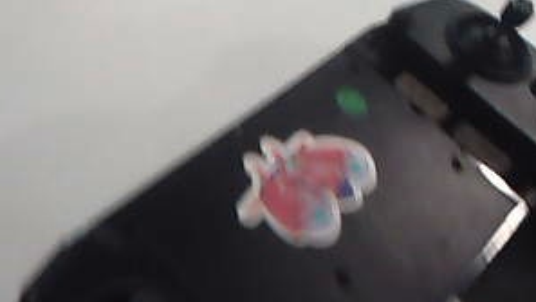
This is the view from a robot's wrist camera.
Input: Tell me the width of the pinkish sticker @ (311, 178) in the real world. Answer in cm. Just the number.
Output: 3.4
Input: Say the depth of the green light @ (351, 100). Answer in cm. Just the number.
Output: 26.6
